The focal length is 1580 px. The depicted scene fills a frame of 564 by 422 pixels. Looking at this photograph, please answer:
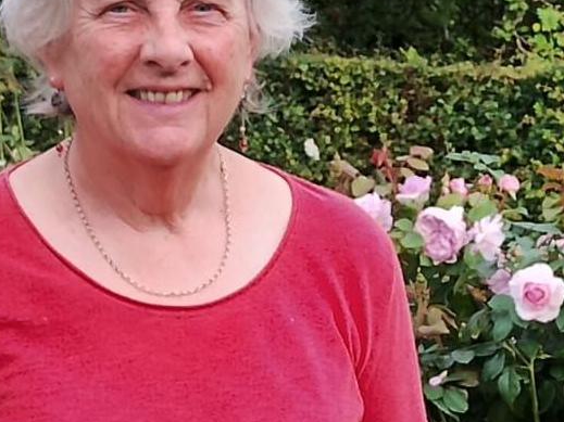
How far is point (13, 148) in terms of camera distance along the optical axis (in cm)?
606

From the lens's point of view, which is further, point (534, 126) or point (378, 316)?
point (534, 126)

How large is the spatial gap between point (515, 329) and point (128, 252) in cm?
136

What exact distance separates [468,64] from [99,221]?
514cm

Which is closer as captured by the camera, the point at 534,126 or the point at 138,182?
the point at 138,182

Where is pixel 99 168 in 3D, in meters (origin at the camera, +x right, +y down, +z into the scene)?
(-0.18, -0.04, 1.61)

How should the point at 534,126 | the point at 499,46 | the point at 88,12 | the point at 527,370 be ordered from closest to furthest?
1. the point at 88,12
2. the point at 527,370
3. the point at 534,126
4. the point at 499,46

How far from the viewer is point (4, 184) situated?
1612 mm

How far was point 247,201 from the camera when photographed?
1.71 meters

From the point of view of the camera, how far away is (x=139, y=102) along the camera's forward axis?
1538 millimetres

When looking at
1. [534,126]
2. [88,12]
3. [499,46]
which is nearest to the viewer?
[88,12]

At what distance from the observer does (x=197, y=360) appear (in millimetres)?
1558

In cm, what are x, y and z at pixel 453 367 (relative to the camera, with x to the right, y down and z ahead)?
(31, 28, 286)

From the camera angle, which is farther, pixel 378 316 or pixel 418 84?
pixel 418 84

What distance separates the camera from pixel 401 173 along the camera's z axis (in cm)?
329

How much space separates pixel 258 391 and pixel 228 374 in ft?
0.11

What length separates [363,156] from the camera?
22.6 feet

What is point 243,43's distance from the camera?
62.9 inches

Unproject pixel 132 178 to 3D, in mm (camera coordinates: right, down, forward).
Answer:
(-151, -33, 1600)

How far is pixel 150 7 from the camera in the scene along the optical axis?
1.53 meters

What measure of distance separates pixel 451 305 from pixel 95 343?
4.93ft

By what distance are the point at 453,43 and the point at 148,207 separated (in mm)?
6104

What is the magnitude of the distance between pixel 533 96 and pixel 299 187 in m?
4.55
